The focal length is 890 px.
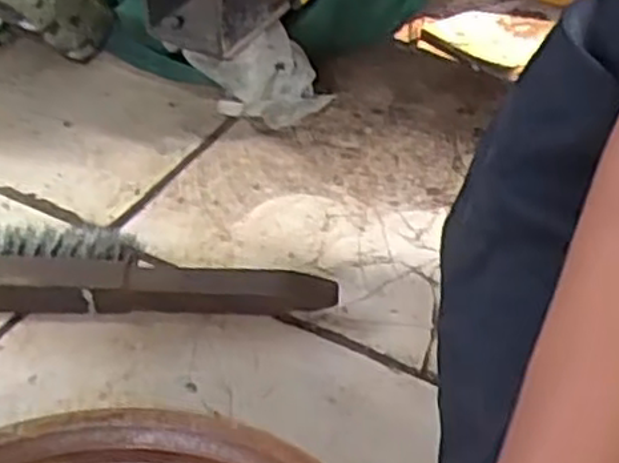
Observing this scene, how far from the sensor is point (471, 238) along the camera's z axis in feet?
1.396

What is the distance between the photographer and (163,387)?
515mm

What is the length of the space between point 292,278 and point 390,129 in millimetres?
206

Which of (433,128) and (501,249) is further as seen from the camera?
(433,128)

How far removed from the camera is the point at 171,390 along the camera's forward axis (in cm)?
51.4

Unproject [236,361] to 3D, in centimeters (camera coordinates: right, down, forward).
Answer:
(-4.3, 7.6, 52.7)

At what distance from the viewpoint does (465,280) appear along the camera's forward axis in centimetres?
43.0

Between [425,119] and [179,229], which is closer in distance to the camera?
[179,229]

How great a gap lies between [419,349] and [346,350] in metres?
0.045

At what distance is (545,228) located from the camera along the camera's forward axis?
373 millimetres

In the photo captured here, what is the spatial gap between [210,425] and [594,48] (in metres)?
0.250

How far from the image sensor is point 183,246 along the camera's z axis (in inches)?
23.75

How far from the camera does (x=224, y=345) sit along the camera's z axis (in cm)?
53.7

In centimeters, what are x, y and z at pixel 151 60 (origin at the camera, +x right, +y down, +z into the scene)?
(-13.0, -14.1, 73.8)

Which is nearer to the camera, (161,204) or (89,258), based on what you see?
(89,258)

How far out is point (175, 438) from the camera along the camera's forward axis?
439mm

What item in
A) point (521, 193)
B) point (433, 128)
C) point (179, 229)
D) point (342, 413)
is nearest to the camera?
point (521, 193)

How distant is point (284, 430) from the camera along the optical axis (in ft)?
1.621

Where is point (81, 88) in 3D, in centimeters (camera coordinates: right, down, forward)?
(-18.2, -11.5, 72.6)

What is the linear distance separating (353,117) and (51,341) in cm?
29.7

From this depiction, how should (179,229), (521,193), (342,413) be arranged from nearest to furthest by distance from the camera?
(521,193)
(342,413)
(179,229)

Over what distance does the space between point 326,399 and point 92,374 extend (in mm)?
136

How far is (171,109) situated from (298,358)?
266mm
